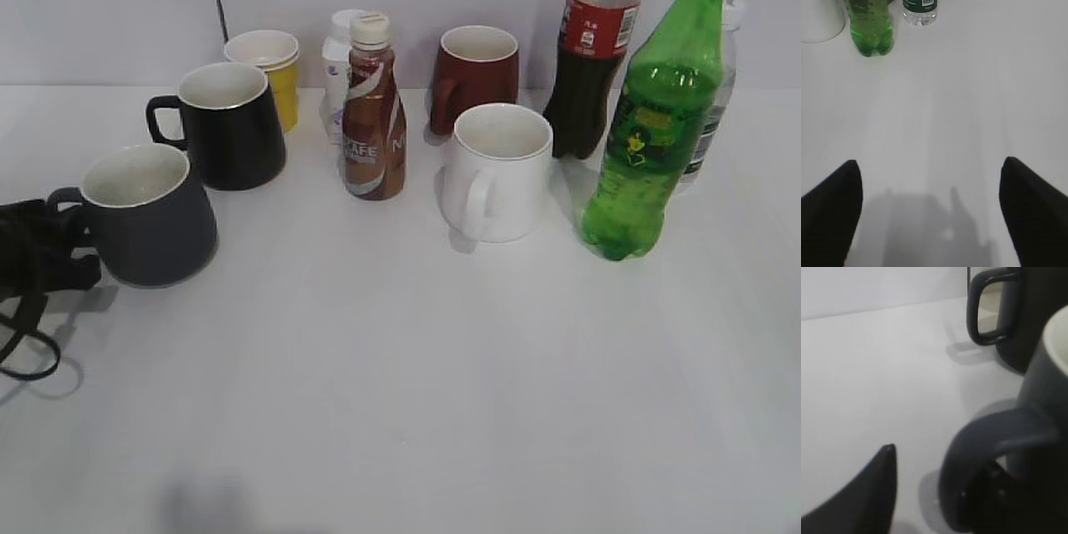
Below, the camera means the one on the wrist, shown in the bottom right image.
side offset the cup at pixel (1062,406) (centimetres) = right by 4.0
gripper-frame up/down to the cup at pixel (1062,406) (centimetres) = up by 4.2
